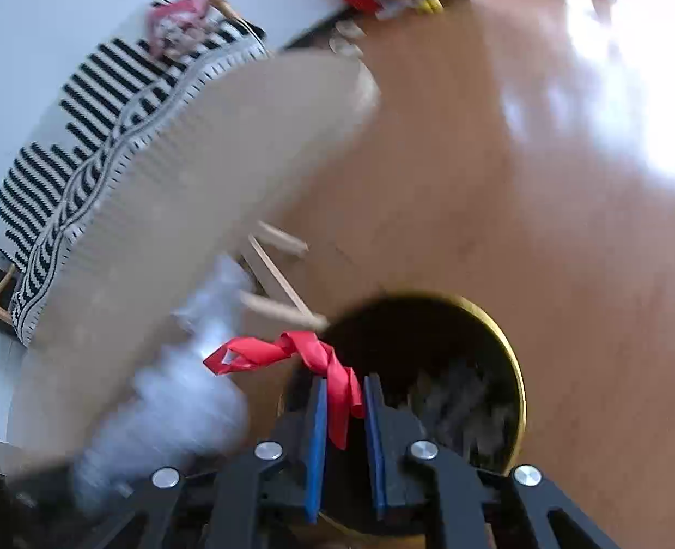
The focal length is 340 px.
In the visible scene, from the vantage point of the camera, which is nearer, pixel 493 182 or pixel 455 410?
pixel 455 410

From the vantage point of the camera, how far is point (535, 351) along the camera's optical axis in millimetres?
460

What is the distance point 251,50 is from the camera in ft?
3.368

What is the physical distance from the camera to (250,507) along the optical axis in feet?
0.182

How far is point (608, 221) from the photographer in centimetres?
48.1

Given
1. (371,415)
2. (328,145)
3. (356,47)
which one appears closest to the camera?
(371,415)

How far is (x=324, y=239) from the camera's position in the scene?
810mm

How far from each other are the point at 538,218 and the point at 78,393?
751 millimetres

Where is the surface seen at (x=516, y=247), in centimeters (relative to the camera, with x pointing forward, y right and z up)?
(56.2, 33.4, 5.6)

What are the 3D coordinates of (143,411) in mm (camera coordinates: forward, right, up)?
(122, -88, -59)

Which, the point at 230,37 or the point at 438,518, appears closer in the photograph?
the point at 438,518

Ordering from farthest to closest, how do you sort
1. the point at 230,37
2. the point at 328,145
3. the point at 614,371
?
1. the point at 230,37
2. the point at 614,371
3. the point at 328,145

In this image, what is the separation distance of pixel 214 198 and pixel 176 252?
0.152 feet

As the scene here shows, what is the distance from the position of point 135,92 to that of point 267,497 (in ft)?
5.928

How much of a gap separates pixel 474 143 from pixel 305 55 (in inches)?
22.66

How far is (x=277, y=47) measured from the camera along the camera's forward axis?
5.580ft

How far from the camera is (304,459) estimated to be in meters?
0.073

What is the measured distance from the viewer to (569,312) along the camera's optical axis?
1.499 feet

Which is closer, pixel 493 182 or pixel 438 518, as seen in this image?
pixel 438 518

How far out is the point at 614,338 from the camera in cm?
39.4

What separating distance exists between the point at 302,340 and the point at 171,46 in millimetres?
1663

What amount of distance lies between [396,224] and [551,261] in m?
0.341

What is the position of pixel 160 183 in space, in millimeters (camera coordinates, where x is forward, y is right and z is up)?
(323, -194, 104)
